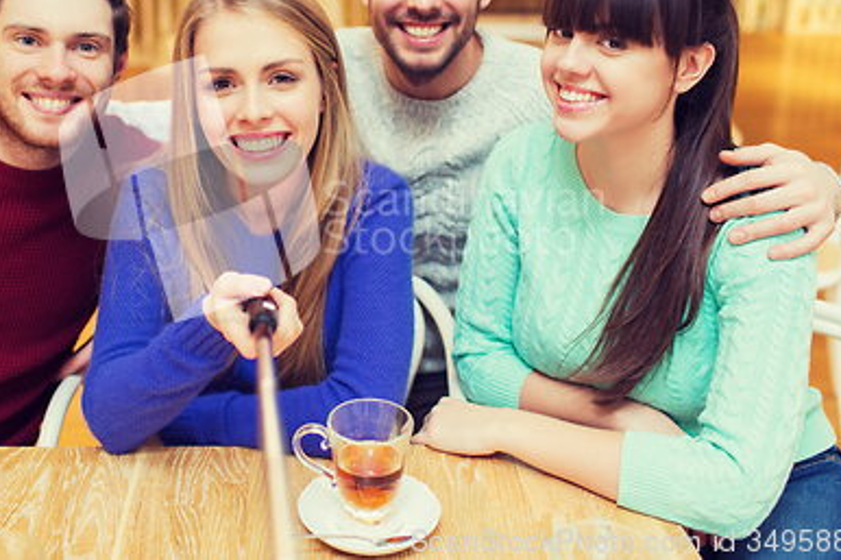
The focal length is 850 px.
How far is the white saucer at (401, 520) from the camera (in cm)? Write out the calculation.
Endpoints: (297, 516), (442, 512)
Physical size ≈ 14.2 cm
Size in pixels = sqrt((442 - 297)^2 + (516 - 512)^2) = 145 px
Depth = focal length * physical size / size in pixels = 850 * 14.2 / 145 = 83.2 cm
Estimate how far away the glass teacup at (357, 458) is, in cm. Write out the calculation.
Endpoints: (364, 398), (365, 522)
Physical size ≈ 12.3 cm
Size in pixels = sqrt((365 - 364)^2 + (522 - 398)^2) = 124 px
Depth = focal length * physical size / size in pixels = 850 * 12.3 / 124 = 84.3 cm
